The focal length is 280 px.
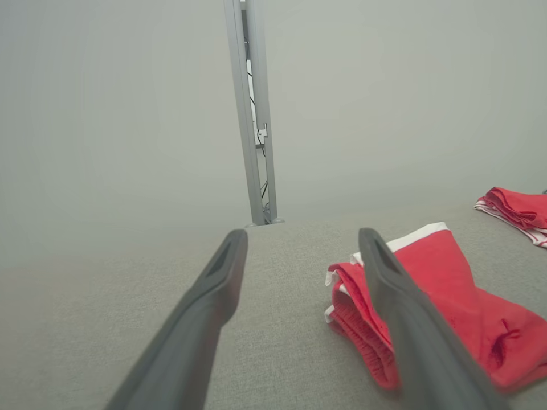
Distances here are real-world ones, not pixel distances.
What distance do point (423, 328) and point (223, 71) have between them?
674mm

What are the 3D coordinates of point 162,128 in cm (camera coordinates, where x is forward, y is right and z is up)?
(66.0, -24.4, 16.8)

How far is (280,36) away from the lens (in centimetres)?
63.0

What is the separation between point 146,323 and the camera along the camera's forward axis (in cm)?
28.0

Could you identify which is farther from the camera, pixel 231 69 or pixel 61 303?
pixel 231 69

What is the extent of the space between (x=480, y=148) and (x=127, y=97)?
0.941 metres

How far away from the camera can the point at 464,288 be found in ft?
0.662

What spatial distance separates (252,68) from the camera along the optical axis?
0.650 meters

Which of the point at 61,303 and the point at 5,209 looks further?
the point at 5,209

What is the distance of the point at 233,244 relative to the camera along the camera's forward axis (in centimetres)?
9.5

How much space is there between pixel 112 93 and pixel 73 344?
0.526 metres

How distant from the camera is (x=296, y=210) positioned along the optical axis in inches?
31.14

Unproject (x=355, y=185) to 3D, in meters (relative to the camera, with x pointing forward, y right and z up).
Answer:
(0.779, 0.234, 0.054)

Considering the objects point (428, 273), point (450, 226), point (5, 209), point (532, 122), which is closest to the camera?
point (428, 273)

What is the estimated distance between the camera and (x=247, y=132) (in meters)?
0.693

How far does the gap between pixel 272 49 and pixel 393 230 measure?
0.485 meters

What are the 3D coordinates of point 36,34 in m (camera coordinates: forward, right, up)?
(0.564, -0.442, 0.320)

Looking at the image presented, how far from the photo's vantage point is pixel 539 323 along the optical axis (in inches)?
6.91

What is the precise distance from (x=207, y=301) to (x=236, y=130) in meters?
0.648

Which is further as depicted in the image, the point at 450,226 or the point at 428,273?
the point at 450,226

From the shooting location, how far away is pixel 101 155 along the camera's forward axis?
0.661 meters

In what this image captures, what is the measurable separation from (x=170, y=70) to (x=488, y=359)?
2.285 ft

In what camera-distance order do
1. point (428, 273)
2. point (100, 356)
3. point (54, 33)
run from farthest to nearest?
point (54, 33), point (100, 356), point (428, 273)
